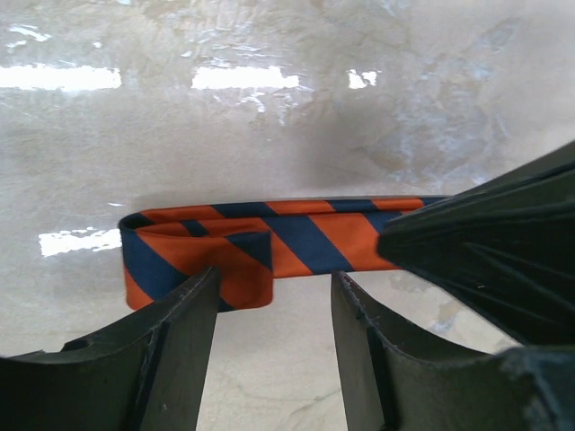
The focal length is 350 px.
Prompt: From the camera's point of view, is the surface at [251, 340] more than 300 mm away? (yes/no)
Response: no

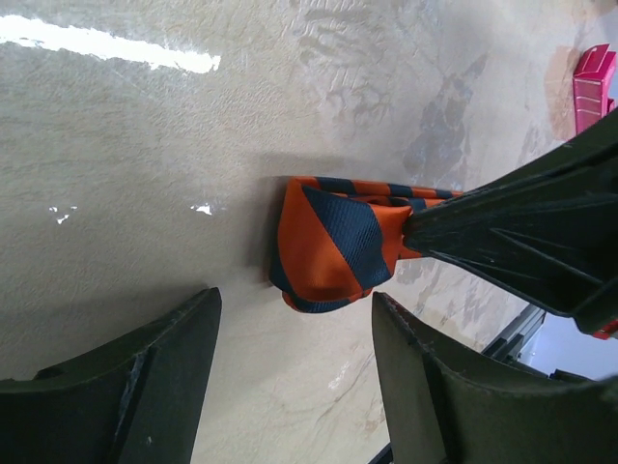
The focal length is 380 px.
Prompt: From the camera's point of view, is the surface at [463, 304] more than 700 mm away? (yes/no)
Response: no

